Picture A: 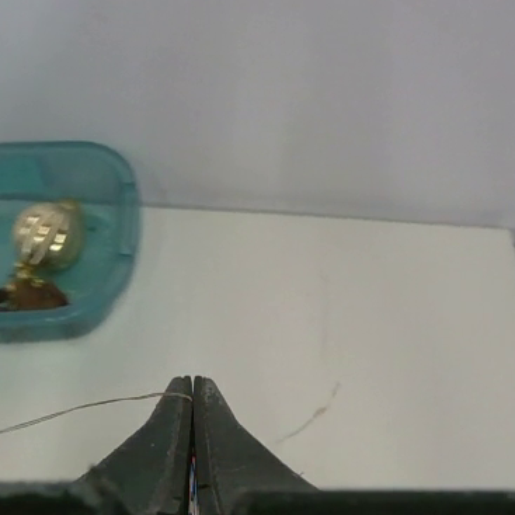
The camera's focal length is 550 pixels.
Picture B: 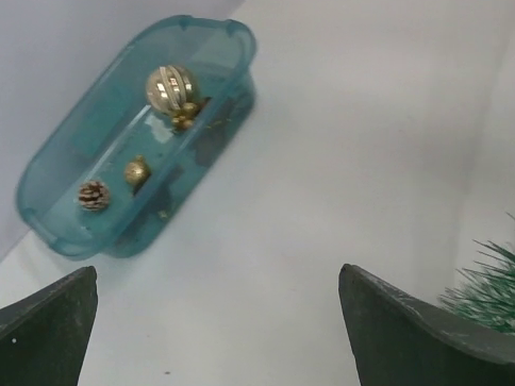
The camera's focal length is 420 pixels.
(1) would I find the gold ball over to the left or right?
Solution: Left.
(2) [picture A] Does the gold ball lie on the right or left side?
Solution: Left.
